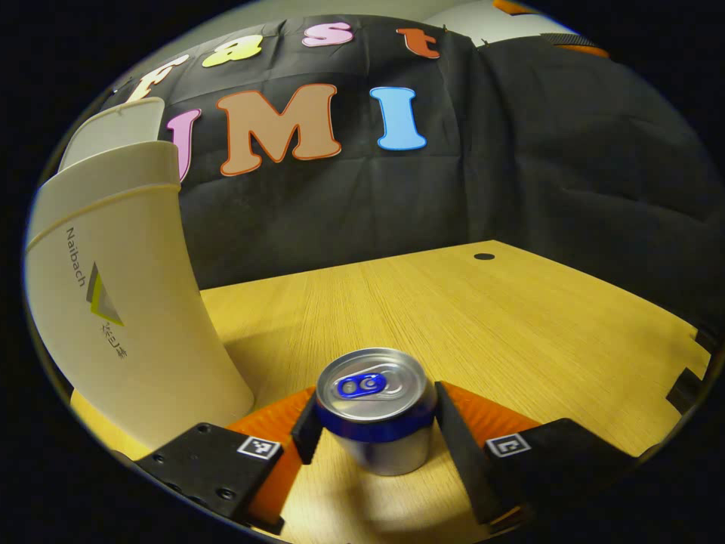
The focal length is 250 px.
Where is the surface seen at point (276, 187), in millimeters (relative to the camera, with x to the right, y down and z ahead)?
(-226, -247, 558)

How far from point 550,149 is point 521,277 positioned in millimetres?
472

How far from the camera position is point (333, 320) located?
1.185ft

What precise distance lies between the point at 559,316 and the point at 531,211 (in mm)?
477

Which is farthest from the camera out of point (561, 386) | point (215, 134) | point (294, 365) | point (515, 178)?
point (515, 178)

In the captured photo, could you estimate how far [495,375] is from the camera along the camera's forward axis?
0.198 metres

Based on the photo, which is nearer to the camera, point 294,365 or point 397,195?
point 294,365

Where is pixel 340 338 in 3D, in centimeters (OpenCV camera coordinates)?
(-3.1, 10.3, 31.2)

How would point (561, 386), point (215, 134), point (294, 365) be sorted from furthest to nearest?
point (215, 134) > point (294, 365) > point (561, 386)

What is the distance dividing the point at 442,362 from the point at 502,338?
0.092m

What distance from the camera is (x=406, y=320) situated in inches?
13.21

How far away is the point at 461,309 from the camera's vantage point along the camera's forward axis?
0.341 metres

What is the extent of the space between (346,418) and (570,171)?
775 mm

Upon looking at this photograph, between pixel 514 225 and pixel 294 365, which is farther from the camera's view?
pixel 514 225

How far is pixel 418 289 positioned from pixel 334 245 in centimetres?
30.0

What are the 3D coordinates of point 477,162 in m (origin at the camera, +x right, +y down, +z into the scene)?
(0.349, -0.389, 0.606)

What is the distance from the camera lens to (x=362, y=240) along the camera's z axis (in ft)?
2.132

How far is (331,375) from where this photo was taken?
0.388ft

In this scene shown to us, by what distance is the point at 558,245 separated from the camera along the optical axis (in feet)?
1.632

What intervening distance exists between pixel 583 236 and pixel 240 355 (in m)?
0.865

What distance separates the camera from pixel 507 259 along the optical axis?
20.42 inches

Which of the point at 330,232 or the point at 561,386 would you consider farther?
the point at 330,232

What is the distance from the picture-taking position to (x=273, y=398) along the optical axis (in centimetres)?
21.1
